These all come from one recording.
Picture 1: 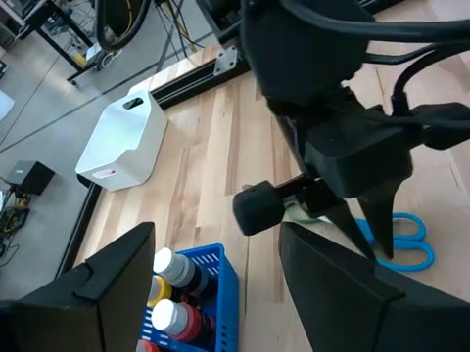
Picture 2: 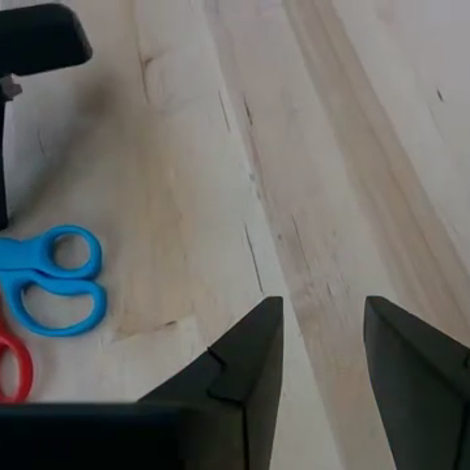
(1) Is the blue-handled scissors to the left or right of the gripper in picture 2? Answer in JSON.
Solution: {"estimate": "left"}
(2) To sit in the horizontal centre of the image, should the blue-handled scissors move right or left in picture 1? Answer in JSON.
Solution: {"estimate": "left"}
